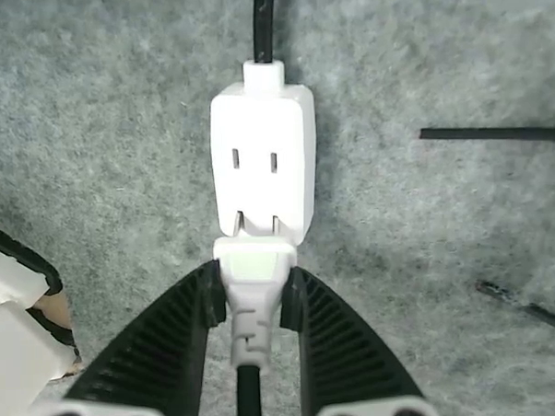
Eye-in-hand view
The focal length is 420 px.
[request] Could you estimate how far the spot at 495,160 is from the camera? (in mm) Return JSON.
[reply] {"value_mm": 141}
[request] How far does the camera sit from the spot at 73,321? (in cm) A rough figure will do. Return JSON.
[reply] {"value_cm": 23}
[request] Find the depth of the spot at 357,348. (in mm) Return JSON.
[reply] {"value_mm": 96}
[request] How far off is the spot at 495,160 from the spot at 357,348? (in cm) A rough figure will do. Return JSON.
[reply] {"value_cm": 9}
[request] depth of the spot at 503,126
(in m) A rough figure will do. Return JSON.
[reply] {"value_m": 0.14}
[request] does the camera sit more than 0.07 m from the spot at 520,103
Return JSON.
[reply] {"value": true}
